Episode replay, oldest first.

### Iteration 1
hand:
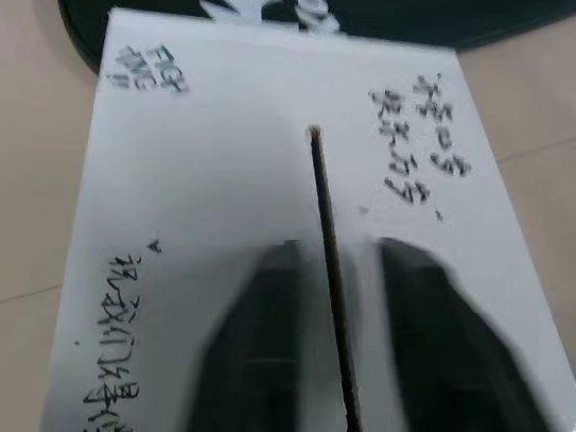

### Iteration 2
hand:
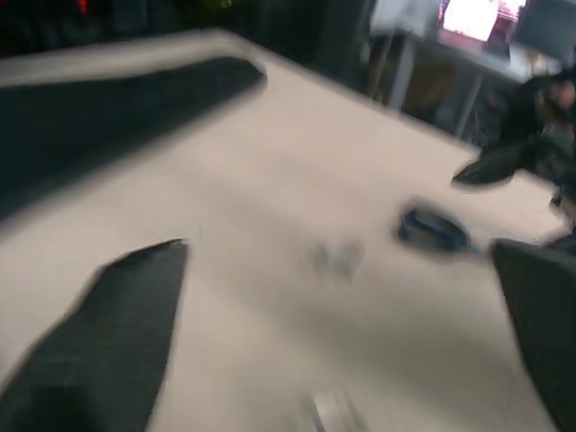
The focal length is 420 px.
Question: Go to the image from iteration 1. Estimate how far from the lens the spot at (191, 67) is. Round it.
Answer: 14cm

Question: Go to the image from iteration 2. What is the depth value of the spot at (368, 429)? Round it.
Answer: 26cm

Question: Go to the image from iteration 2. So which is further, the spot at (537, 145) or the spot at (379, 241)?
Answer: the spot at (379, 241)

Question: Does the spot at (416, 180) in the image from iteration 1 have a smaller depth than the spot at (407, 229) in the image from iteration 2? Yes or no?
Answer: yes

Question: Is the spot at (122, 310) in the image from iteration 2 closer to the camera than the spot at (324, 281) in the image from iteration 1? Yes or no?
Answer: yes

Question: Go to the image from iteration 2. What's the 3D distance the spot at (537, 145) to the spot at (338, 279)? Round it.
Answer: 18cm

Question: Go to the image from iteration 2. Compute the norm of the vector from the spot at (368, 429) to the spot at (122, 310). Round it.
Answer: 24cm

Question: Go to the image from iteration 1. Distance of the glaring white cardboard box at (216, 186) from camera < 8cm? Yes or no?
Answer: no

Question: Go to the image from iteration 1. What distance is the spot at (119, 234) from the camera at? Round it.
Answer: 11cm

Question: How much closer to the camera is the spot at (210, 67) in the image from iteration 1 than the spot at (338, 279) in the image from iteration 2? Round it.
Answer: 22cm

